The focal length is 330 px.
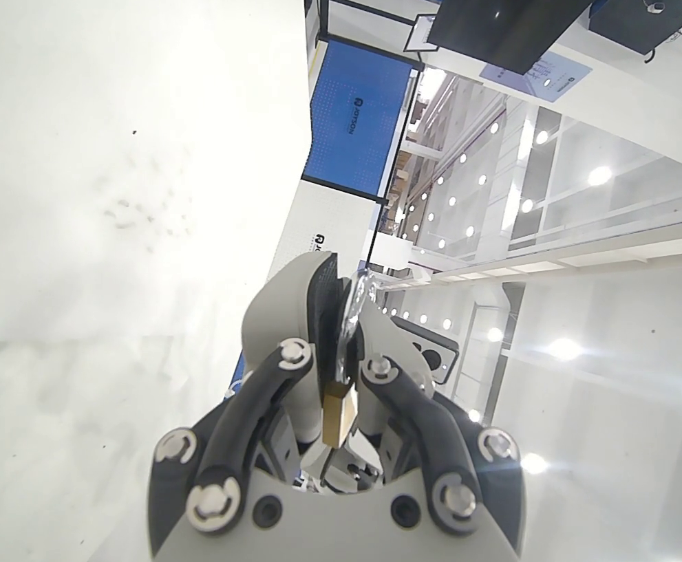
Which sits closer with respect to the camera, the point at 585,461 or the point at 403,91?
the point at 403,91

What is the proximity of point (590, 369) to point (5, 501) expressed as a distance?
25.617 ft

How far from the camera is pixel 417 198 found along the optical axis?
26.744ft

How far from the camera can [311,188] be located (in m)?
3.36

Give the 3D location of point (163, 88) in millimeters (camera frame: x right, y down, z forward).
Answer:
(-94, -102, 170)

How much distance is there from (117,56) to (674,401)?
23.388 ft

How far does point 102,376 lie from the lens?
208mm

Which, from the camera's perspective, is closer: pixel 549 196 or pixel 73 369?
pixel 73 369

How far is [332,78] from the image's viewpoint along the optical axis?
132.21 inches

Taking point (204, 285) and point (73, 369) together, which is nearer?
point (73, 369)

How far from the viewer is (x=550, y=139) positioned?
679.5 centimetres

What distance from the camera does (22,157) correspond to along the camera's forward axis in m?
0.11

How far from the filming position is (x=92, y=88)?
12.7 cm

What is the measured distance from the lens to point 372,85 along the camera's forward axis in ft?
11.02

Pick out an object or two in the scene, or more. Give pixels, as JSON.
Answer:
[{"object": "lock", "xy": [338, 417]}]

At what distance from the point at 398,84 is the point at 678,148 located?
3.31 m

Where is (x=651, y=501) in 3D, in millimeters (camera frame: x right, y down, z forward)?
(4574, 3256, 4351)

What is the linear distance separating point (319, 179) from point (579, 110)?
2909 millimetres
